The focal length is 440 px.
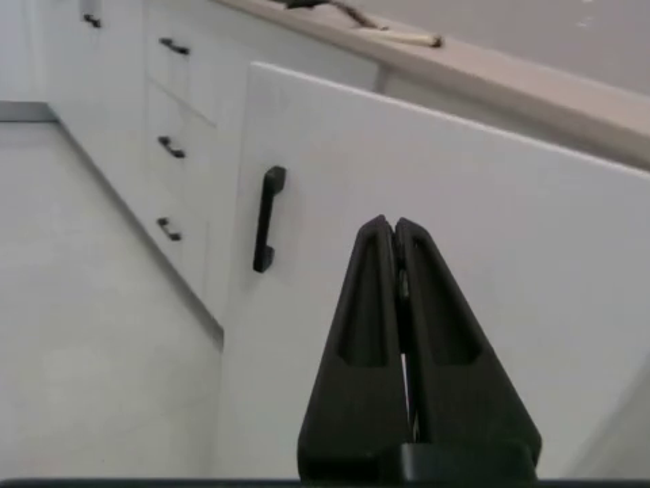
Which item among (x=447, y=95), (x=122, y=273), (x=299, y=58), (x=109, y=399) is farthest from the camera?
(x=122, y=273)

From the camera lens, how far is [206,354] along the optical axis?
3.446 ft

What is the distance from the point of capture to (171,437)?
86.3 cm

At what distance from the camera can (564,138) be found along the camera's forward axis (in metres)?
0.36

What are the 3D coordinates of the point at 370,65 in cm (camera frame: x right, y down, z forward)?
(5.6, -21.5, 52.2)

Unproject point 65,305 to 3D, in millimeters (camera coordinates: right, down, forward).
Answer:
(-641, 154, 1136)

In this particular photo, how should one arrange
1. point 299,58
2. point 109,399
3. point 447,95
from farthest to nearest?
1. point 109,399
2. point 299,58
3. point 447,95

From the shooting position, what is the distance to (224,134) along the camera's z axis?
921 millimetres

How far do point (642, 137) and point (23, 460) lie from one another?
1.01 m

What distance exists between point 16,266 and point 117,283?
0.898 feet

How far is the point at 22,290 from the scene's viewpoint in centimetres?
116.5

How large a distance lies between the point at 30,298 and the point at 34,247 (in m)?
0.25

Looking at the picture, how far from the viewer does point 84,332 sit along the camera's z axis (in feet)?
3.50

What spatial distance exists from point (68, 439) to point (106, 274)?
0.52 m

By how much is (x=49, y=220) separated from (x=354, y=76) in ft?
4.24

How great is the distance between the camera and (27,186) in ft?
5.36

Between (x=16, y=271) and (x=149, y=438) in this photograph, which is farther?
(x=16, y=271)

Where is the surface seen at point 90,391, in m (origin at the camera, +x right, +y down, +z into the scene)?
(-0.478, 0.302, 0.932)

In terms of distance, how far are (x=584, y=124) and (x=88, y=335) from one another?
1.10 m

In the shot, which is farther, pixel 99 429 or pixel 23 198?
pixel 23 198

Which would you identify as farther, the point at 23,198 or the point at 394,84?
the point at 23,198

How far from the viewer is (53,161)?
182.9 cm

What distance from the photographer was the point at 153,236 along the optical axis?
1.39m
